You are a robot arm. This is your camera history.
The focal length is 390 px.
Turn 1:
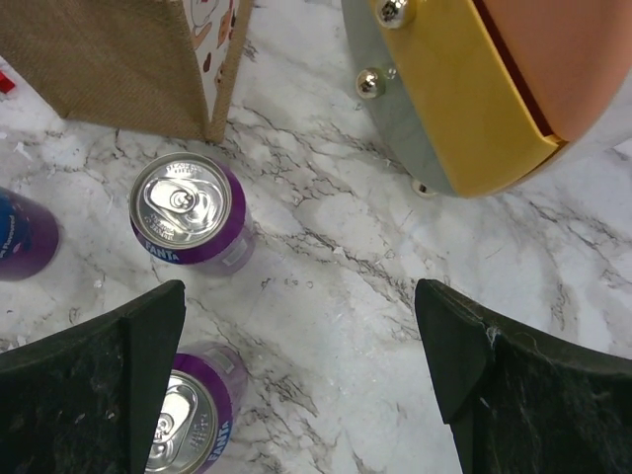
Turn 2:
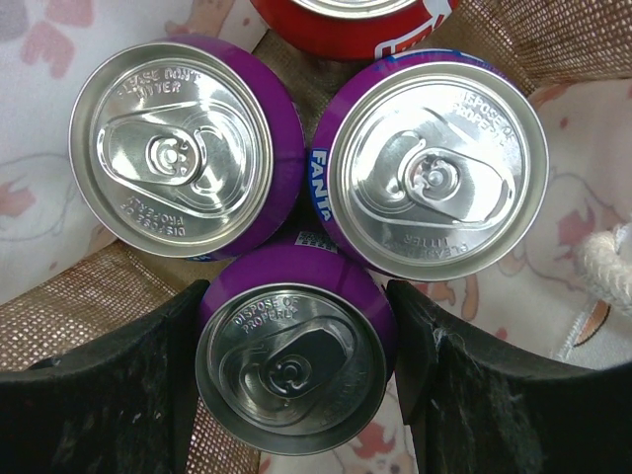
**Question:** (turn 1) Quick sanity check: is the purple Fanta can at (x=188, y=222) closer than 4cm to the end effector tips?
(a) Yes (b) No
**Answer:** b

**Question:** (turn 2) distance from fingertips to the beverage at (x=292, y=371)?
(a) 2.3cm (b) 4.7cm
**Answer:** b

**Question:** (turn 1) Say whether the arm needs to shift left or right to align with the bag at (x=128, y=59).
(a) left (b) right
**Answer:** a

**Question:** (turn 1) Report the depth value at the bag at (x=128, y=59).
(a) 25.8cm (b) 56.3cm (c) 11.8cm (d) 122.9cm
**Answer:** a

